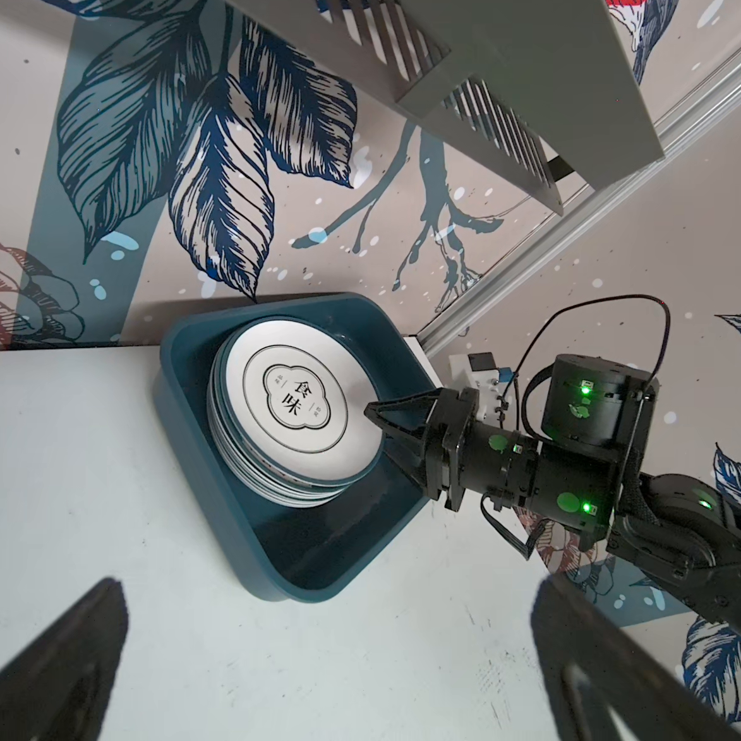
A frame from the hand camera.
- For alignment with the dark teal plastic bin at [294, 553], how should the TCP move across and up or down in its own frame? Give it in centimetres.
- left: 2.8 cm, then down: 24.5 cm
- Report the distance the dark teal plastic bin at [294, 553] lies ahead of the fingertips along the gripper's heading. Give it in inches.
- 8.5 in
